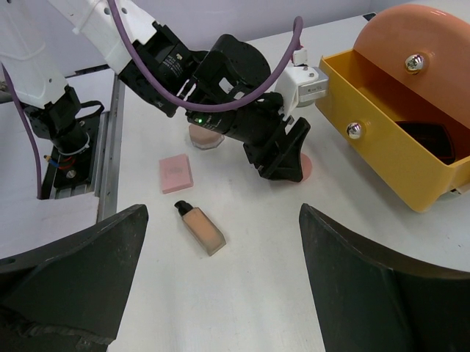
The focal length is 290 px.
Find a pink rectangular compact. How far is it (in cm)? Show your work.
Position in the image: (175, 169)
Opposite edges: (160, 176), (190, 170)
Apparent span = √((190 − 160)² + (176 − 170)²) = 31 px
Actual span ≈ 5.5 cm
Distance from the camera = focal length × actual span / apparent span = 290 × 5.5 / 31 = 51.5 cm
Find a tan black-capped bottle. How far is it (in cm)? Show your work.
Position in the image: (206, 232)
Opposite edges: (191, 231), (208, 217)
Apparent span = √((208 − 191)² + (231 − 217)²) = 22 px
Actual span ≈ 3.2 cm
Distance from the camera = focal length × actual span / apparent span = 290 × 3.2 / 22 = 42.2 cm
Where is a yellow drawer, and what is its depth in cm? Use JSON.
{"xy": [399, 163], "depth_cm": 31.6}
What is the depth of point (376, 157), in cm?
34.5
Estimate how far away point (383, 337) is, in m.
0.070
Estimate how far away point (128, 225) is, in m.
0.125
